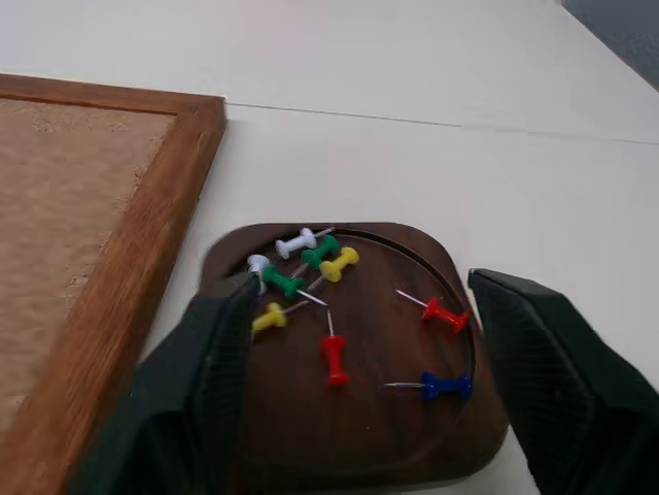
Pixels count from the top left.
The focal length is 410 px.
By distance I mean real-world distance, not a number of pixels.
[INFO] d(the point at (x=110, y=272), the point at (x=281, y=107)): 14.9 centimetres
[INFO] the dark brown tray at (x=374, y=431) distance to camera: 11.7 centimetres
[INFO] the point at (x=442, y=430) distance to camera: 11.9 centimetres
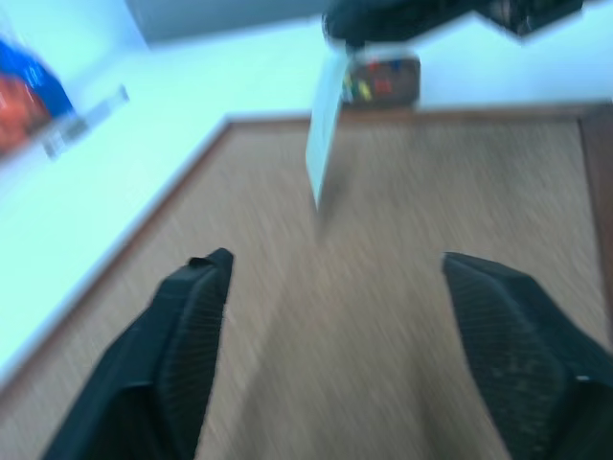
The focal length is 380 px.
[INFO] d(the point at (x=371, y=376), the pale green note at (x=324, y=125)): 13.2 centimetres
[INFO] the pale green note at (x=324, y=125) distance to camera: 21.0 centimetres
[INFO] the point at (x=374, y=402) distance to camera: 15.0 centimetres
